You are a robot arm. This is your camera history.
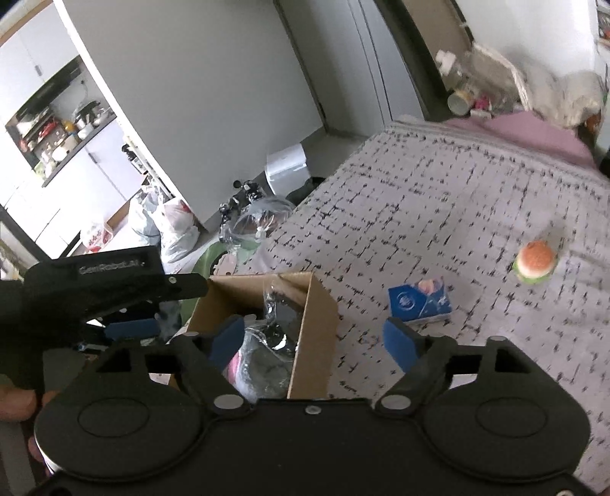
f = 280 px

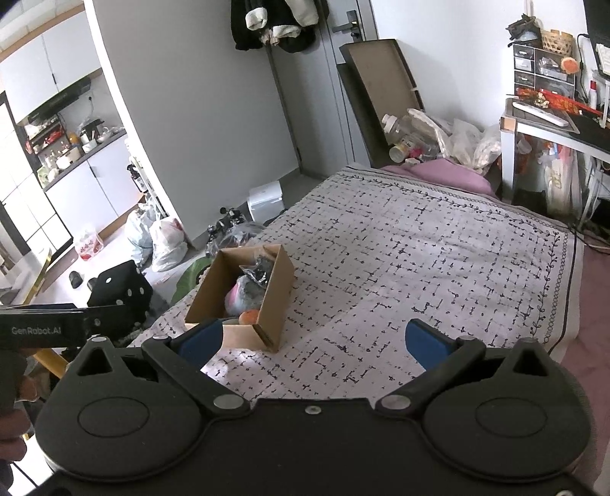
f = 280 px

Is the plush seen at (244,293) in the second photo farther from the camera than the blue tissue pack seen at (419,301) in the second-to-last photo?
Yes
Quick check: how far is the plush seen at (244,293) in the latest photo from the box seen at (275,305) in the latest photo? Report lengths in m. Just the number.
0.064
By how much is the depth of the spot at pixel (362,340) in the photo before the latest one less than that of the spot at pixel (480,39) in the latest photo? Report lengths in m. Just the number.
0.353
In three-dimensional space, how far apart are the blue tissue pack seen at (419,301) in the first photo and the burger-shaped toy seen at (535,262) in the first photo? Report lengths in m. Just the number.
0.155
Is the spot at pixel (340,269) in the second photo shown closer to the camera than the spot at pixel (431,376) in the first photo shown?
No
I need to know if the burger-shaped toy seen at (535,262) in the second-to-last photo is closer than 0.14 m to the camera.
No
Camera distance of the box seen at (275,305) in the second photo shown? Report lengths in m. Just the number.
0.497
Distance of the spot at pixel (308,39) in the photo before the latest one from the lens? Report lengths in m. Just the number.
1.145
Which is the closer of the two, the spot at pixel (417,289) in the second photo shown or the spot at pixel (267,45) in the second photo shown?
spot at pixel (417,289) in the second photo shown
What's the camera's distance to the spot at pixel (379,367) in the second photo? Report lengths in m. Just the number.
0.409
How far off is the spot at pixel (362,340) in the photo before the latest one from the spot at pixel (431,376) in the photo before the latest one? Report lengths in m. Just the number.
0.272
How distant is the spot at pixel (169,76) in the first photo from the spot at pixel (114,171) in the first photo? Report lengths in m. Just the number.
1.364
